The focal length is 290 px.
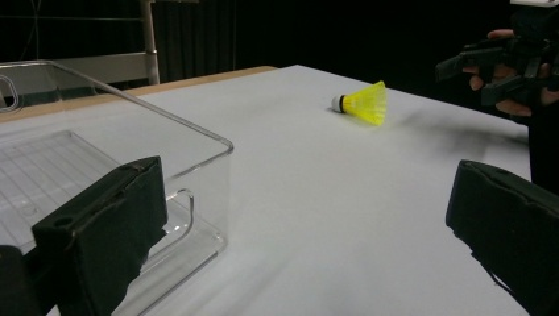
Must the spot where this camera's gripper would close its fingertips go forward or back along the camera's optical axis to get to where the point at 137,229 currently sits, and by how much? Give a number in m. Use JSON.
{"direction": "back", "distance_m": 0.041}

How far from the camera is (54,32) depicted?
1.152m

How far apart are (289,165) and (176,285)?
0.170 metres

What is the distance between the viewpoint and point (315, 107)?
47.7 centimetres

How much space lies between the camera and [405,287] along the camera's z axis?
18.8 cm

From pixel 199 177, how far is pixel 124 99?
0.406ft

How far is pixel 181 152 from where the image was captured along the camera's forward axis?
197mm

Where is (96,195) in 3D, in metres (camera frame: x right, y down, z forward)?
(-0.040, 0.008, 0.063)

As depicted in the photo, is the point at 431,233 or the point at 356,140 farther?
the point at 356,140

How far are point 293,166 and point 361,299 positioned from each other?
15.6cm

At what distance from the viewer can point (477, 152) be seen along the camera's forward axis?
15.33 inches

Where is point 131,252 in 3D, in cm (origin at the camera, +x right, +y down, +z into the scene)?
(-3.6, 2.3, 6.9)

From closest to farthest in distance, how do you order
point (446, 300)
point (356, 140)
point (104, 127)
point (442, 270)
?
1. point (446, 300)
2. point (442, 270)
3. point (104, 127)
4. point (356, 140)

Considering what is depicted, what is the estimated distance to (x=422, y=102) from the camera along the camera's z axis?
57.7cm

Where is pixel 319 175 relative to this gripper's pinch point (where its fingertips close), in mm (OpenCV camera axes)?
(32, 12, 182)

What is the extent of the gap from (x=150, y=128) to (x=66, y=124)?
17.3 centimetres

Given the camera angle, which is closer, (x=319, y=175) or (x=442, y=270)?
(x=442, y=270)

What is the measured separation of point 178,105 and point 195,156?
9.93 inches

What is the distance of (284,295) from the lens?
0.568 feet

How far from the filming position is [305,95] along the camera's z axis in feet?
1.728

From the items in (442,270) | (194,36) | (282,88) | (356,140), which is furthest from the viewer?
(194,36)

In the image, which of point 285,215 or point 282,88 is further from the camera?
point 282,88

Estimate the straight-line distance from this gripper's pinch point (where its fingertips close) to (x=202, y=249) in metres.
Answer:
0.099

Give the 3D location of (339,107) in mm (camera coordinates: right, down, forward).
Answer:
(99, -81, 459)

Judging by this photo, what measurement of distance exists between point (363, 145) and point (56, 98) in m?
0.354

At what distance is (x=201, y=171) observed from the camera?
14.5 centimetres

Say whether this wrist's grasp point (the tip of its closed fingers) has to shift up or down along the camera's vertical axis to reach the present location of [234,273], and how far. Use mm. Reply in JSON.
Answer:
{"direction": "down", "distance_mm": 68}
